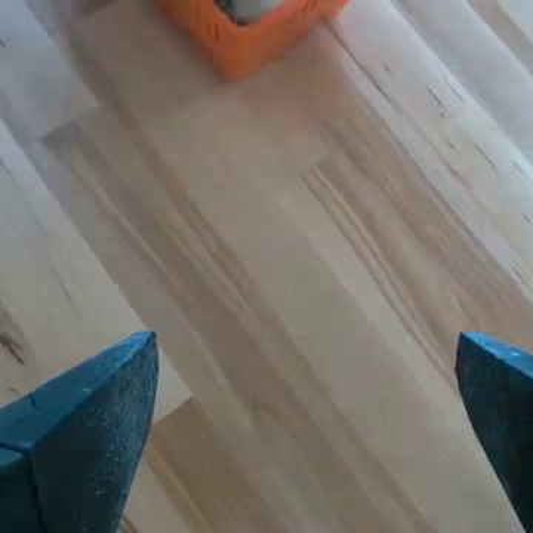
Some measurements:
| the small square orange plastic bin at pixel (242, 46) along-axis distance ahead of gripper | 16 centimetres |
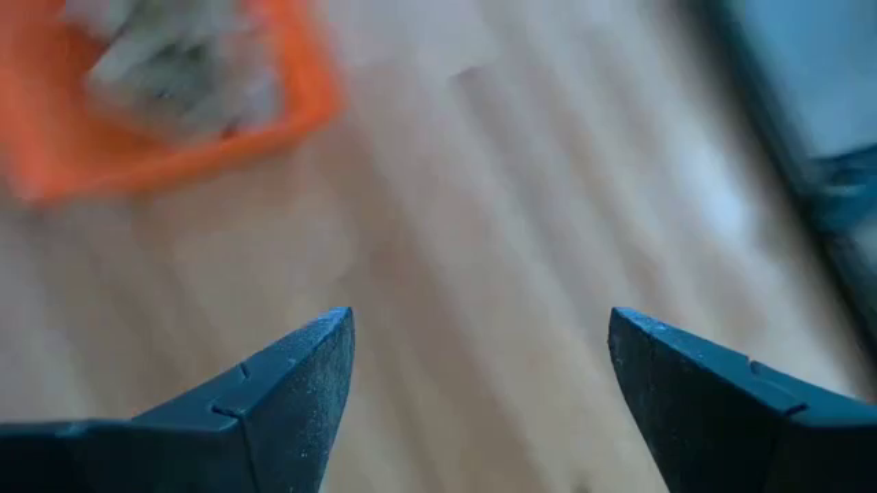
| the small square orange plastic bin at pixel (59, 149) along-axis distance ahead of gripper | 8 centimetres |
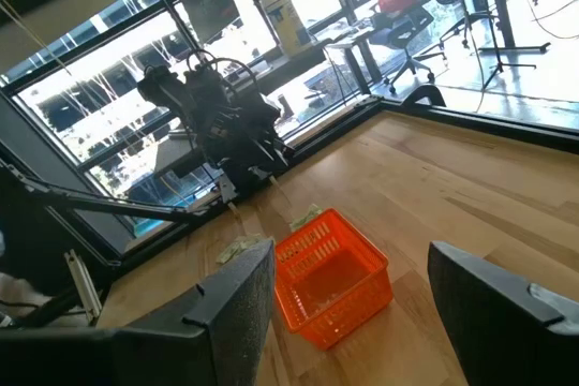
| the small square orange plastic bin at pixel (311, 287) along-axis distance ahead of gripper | 27 centimetres |
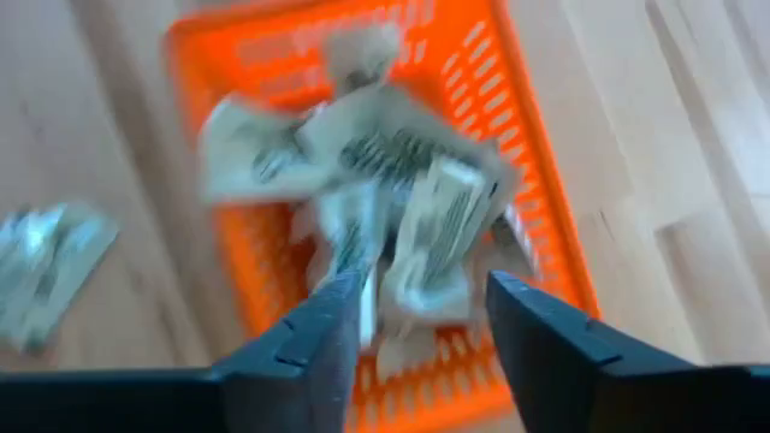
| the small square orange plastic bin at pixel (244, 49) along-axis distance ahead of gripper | 6 centimetres |
